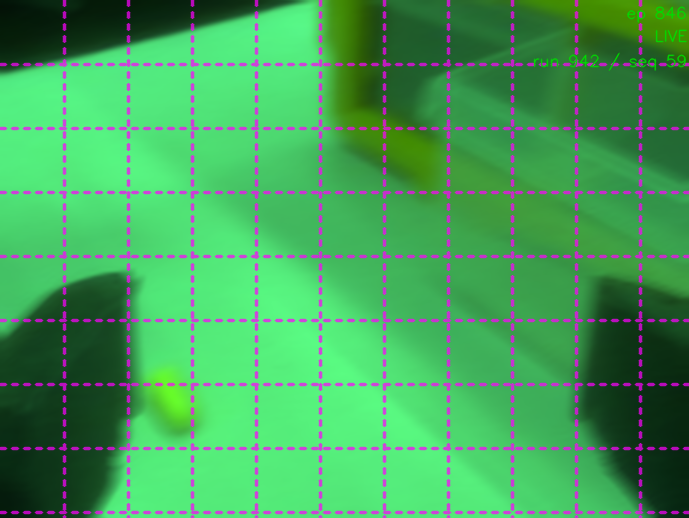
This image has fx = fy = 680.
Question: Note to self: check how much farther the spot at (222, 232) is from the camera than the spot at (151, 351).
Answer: 0.065 m

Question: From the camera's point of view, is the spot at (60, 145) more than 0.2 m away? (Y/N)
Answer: Y

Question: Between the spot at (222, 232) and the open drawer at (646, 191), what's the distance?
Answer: 0.206 m

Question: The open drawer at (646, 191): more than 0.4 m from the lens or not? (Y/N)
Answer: N

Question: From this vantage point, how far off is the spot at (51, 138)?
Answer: 0.403 m

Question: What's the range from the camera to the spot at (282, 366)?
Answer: 0.265 m

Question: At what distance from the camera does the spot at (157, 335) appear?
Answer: 0.276 m

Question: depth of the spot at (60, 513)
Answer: 0.069 m

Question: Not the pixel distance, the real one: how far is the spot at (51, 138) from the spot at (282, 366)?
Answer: 0.238 m

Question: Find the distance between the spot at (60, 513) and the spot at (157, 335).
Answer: 0.213 m

